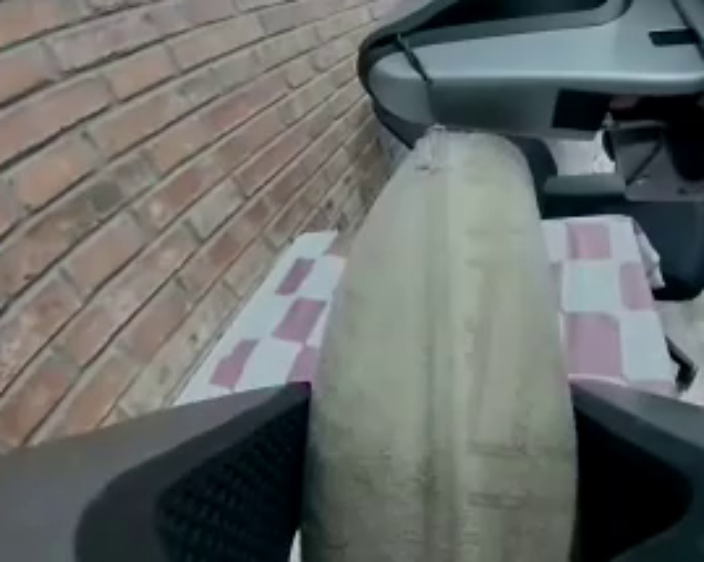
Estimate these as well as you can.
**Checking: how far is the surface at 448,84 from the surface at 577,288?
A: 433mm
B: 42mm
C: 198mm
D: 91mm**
A: 433mm

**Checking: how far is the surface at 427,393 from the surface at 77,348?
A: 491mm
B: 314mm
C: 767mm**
A: 491mm

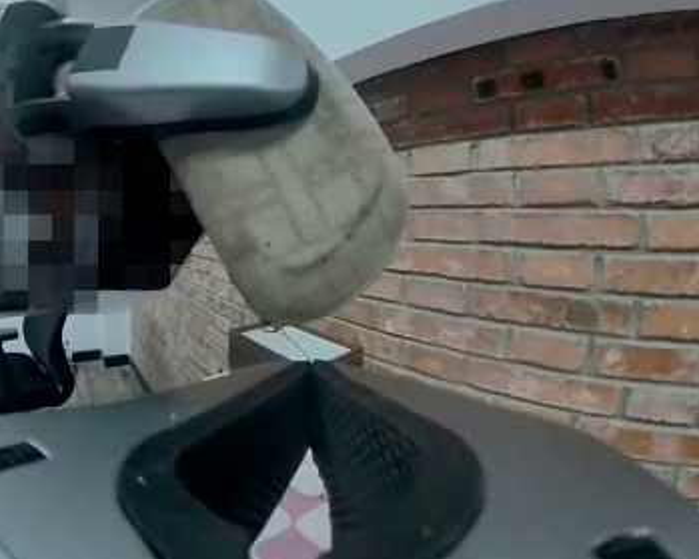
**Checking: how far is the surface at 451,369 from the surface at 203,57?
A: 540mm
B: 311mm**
A: 540mm

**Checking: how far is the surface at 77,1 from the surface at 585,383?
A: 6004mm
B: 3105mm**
B: 3105mm

